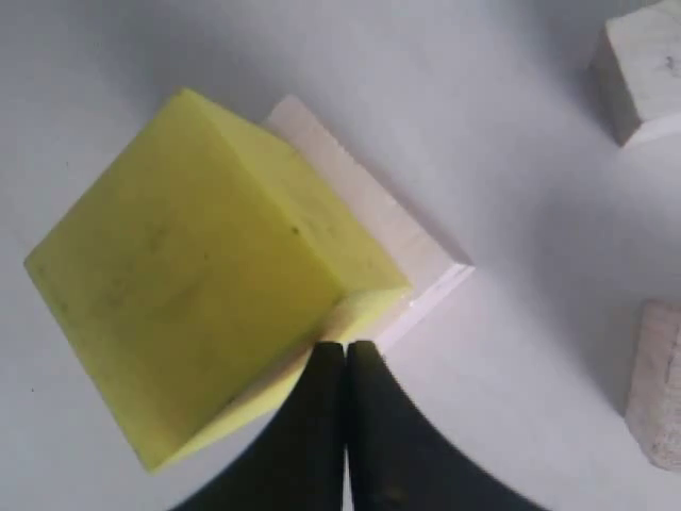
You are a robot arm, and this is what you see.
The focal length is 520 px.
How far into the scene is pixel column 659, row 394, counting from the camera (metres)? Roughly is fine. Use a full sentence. In camera coordinates, pixel column 659, row 394 has a depth of 0.16 m.
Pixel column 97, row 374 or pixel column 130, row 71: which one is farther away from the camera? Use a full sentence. Seen from the camera, of pixel column 97, row 374 and pixel column 130, row 71 the further one is pixel column 130, row 71.
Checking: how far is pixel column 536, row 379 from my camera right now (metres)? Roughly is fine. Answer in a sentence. The distance from the camera to pixel column 536, row 379 comes out to 0.22 m.
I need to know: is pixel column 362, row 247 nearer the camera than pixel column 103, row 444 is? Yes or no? Yes.
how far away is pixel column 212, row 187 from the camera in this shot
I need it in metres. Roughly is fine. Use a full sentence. Pixel column 212, row 187 appears at a camera distance of 0.12 m.
